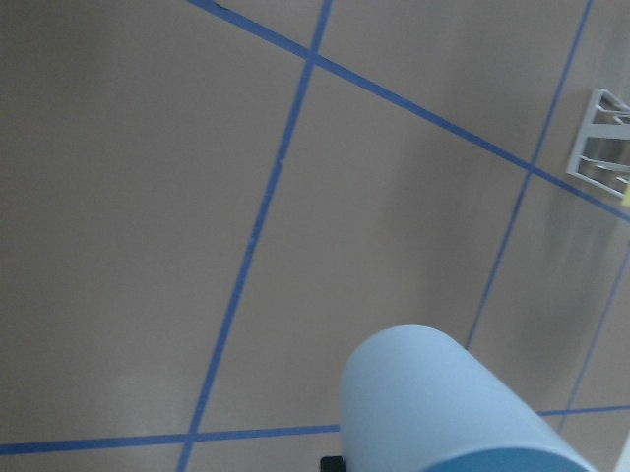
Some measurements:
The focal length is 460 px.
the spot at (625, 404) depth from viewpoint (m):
1.081
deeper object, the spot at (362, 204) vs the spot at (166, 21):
spot at (362, 204)
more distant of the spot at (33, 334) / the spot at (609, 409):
spot at (609, 409)
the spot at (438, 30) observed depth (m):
0.510
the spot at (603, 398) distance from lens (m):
1.001
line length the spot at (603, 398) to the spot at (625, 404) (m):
0.137
